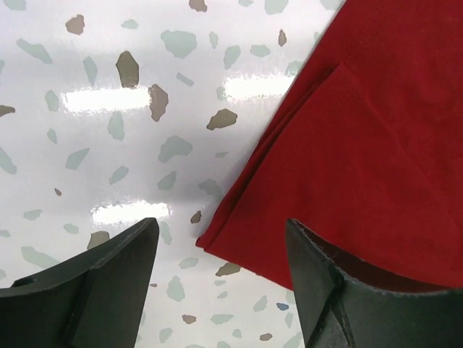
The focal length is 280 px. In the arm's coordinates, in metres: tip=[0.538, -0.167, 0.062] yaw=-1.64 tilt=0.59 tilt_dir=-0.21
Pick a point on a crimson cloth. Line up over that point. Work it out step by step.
Crimson cloth: at (357, 157)
Spot straight below the gripper: (216, 197)
Error right in the image ≈ 0.095 m
Error up in the image ≈ 0.026 m
Image right, in the arm's axes = (cos(yaw), sin(yaw)) = (cos(-1.64), sin(-1.64)) = (-0.069, -0.998)
Image up, in the arm's axes = (-sin(yaw), cos(yaw)) = (0.998, -0.069)
Move = error right × image right + error up × image up = 0.095 × (-0.069, -0.998) + 0.026 × (0.998, -0.069) = (0.019, -0.097) m
Target = tip + move = (0.538, -0.167) + (0.019, -0.097) = (0.557, -0.264) m
Distance to move = √(0.019² + (-0.097)²) = 0.099 m
Lined up to begin with (within 0.02 m)? 0.099 ≥ 0.02, so no
